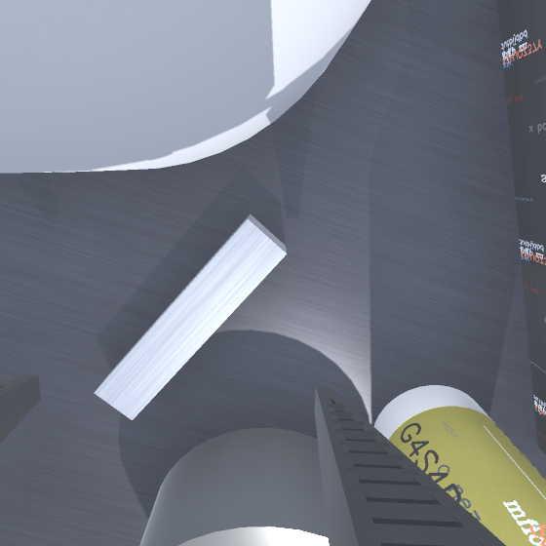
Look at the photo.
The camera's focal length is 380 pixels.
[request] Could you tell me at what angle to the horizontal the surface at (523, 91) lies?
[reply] ~90°
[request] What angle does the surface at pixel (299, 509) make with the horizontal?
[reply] ~90°
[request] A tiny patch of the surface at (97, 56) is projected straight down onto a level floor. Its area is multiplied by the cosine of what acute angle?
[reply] ~90°
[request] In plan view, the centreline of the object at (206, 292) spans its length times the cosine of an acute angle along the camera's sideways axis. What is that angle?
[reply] ~48°
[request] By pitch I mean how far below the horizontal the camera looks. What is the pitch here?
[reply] ~75°
